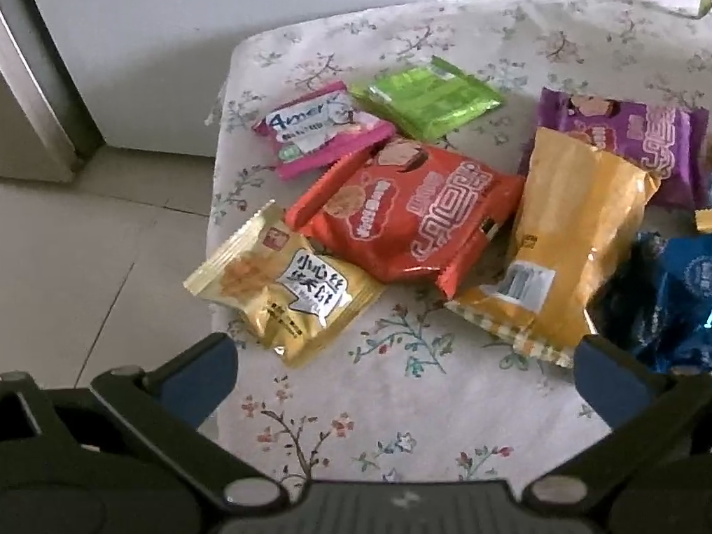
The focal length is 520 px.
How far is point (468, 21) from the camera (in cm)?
43.0
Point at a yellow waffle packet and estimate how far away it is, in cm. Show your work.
Position in the image: (297, 296)
Opposite edges: (250, 328), (313, 247)
Span in the image = √((313 - 250)² + (328 - 247)²) = 103 px
Real span ≈ 5.1 cm
Distance = focal length · real span / span in the image = 520 · 5.1 / 103 = 25.7 cm
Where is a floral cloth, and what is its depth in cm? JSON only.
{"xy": [413, 394], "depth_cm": 22.8}
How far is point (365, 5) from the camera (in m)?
0.46
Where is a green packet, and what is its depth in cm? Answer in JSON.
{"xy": [429, 100], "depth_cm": 33.3}
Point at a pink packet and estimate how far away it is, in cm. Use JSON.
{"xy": [320, 125], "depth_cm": 30.9}
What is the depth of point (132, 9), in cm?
49.1
